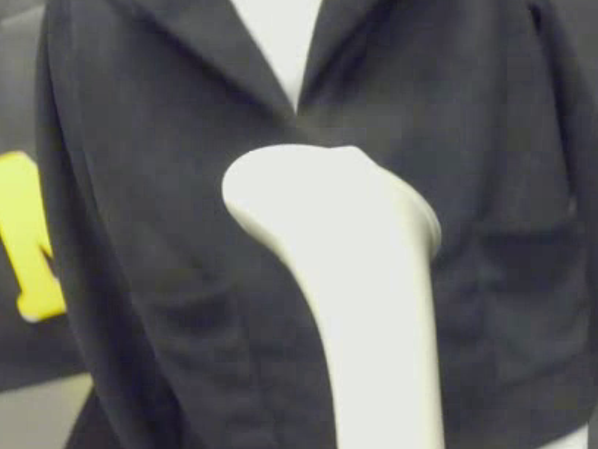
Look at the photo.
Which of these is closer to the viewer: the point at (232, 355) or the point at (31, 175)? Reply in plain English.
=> The point at (232, 355) is the nearer one.
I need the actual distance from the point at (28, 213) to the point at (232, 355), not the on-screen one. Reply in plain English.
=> Around 21.0 inches.
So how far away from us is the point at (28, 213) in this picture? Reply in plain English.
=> The camera is 26.1 inches from the point at (28, 213).
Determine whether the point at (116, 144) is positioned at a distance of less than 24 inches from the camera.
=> Yes.
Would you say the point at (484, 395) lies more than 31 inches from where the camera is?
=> No.
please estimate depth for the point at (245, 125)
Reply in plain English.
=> It's about 12.0 inches away.
